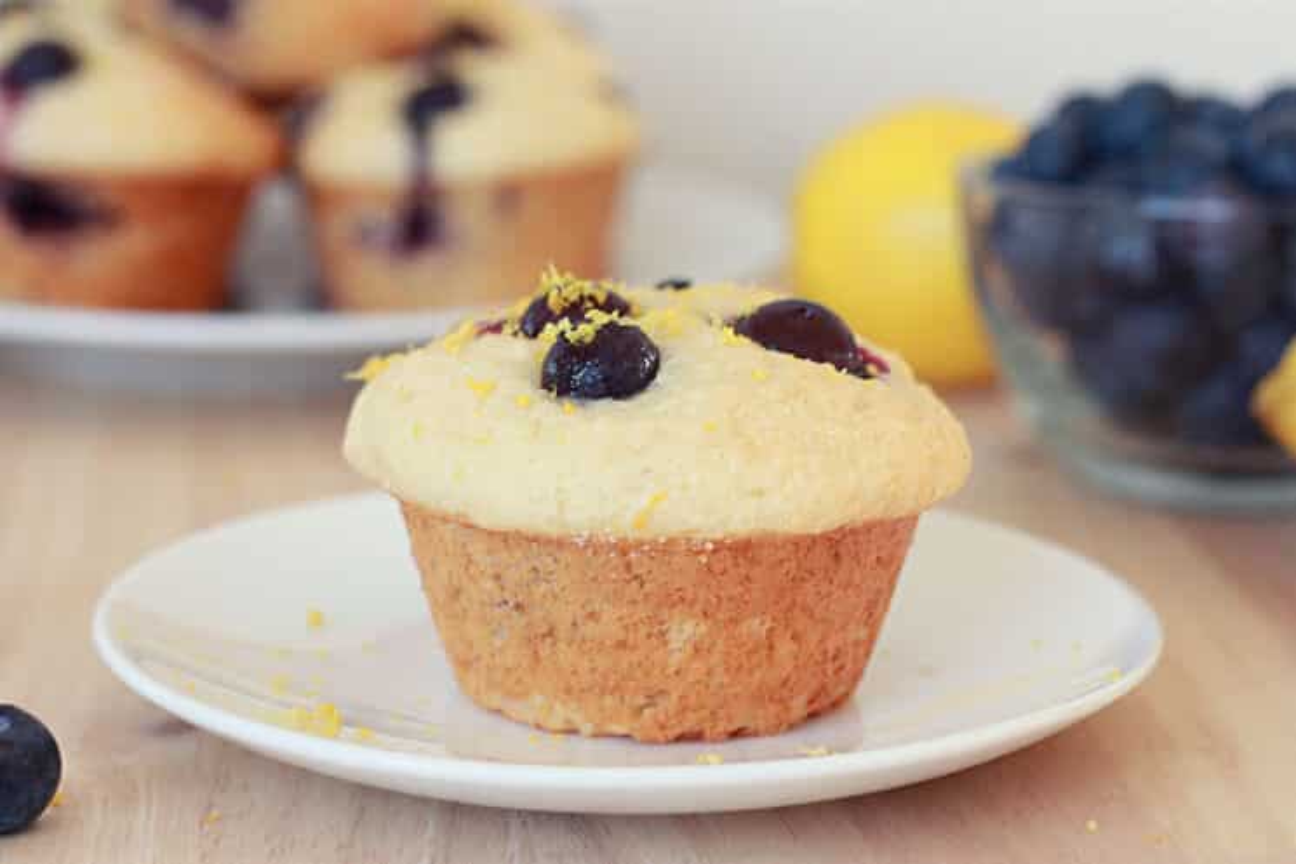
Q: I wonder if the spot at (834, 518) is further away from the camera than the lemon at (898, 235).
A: no
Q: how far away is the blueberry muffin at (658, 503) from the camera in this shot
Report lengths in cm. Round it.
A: 42 cm
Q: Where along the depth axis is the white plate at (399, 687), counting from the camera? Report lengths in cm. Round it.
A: 46 cm
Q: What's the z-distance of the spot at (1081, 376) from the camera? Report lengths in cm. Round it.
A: 57 cm
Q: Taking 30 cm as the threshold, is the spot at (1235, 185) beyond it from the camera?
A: yes
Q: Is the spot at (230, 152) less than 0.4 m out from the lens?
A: no
